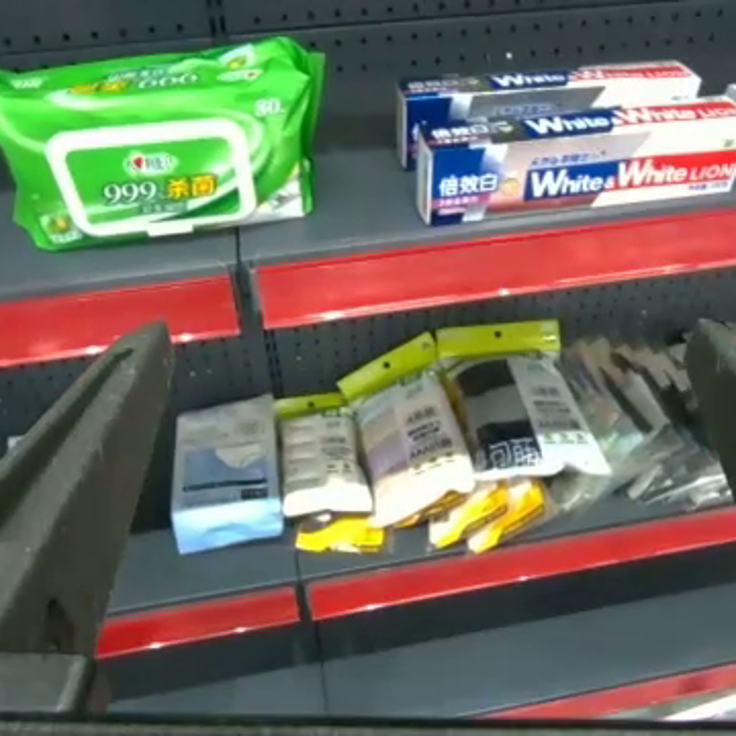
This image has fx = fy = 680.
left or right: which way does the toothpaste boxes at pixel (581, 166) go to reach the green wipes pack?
left

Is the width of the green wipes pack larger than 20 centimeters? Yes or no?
no

